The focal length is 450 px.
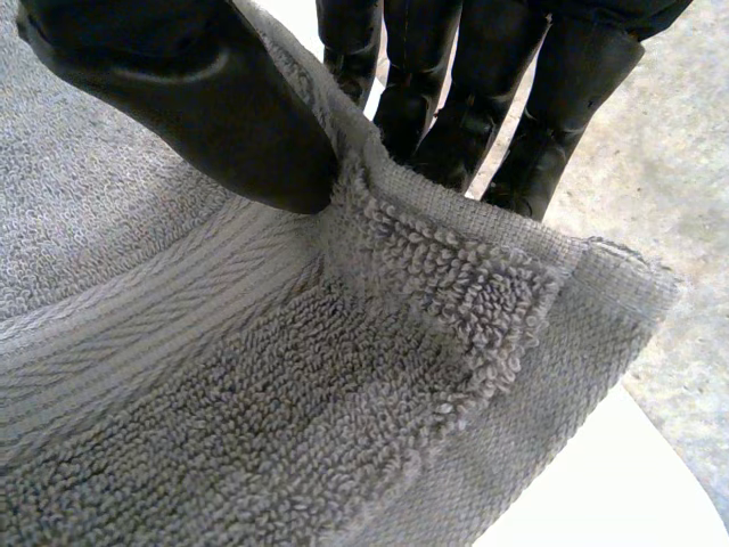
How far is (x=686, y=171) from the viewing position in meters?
0.433

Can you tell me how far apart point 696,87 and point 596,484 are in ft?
1.228

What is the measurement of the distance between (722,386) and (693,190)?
0.198 metres

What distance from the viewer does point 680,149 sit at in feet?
1.420

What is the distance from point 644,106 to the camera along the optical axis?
0.443 m

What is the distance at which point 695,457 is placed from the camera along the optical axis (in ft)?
1.531

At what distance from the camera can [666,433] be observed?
47.7cm

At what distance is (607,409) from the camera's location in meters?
0.445

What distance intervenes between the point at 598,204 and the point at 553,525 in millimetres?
323

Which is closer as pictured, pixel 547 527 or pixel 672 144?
pixel 547 527

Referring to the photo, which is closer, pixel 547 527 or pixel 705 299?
pixel 547 527

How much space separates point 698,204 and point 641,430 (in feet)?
0.769

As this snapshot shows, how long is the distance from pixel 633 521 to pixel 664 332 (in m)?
0.197

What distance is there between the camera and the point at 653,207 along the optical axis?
1.486 feet

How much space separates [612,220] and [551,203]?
0.211 ft

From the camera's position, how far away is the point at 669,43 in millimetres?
425

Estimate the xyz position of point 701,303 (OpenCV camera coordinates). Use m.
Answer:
(0.340, 0.034, 0.443)

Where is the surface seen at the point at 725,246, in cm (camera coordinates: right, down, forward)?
(35.0, -2.2, 42.6)

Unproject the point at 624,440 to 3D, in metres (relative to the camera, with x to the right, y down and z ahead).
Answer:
(0.256, 0.165, 0.431)

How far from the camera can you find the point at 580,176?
19.08 inches
